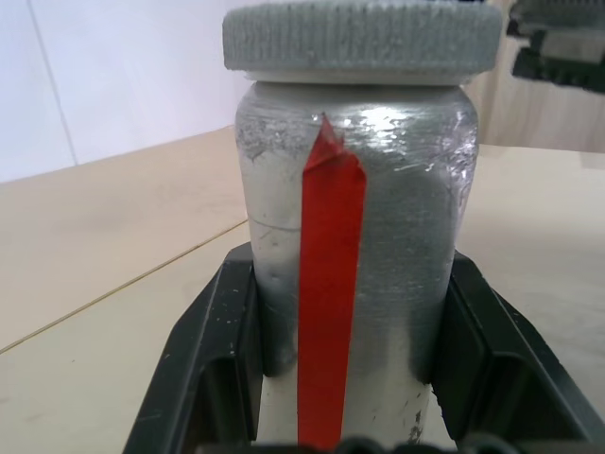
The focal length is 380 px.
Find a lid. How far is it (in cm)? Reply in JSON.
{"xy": [361, 39], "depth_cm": 5.3}
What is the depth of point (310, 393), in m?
0.068
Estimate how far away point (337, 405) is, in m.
0.069
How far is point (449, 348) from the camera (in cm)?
7.1
